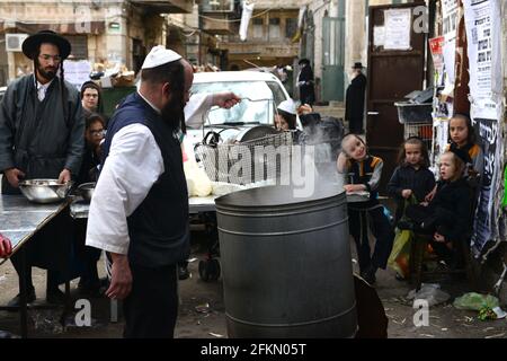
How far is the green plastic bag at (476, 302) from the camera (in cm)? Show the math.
Edge pixels: (454, 299), (499, 304)
Actual size ≈ 37.3 cm
Apparent size = sqrt((499 - 454)^2 + (304 - 299)^2) = 45 px
Focal length ≈ 650 px
Depth = focal length * actual size / apparent size = 650 * 37.3 / 45 = 538.8 cm
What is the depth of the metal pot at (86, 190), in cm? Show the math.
Edge pixels: (87, 182), (87, 202)
Actual size ≈ 16.0 cm
Apparent size = 202 - 182 = 20 px
Depth = focal length * actual size / apparent size = 650 * 16.0 / 20 = 520.0 cm
